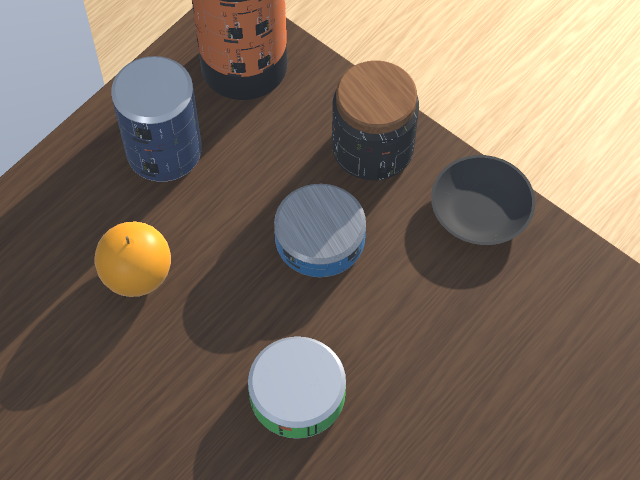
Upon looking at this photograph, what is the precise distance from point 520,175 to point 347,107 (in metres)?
0.185

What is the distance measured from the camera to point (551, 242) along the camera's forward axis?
4.036 feet

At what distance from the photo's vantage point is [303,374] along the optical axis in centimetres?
112.9

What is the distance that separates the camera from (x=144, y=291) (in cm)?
117.2

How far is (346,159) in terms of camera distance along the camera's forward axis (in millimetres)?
1241

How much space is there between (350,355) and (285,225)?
134 mm

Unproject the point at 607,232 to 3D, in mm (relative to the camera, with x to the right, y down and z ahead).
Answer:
(475, -12, 2150)

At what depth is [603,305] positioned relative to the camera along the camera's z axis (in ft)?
3.934

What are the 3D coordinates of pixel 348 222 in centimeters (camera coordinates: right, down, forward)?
(2.6, -1.6, 120.0)

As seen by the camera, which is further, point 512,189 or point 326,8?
point 326,8

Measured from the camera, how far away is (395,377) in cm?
116.5

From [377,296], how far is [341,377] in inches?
4.19

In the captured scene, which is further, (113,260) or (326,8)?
(326,8)

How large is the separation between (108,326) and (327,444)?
22.9 centimetres

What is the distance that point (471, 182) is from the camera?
1256 millimetres

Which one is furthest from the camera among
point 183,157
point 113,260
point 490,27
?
point 490,27

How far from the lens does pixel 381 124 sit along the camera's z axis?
1178mm
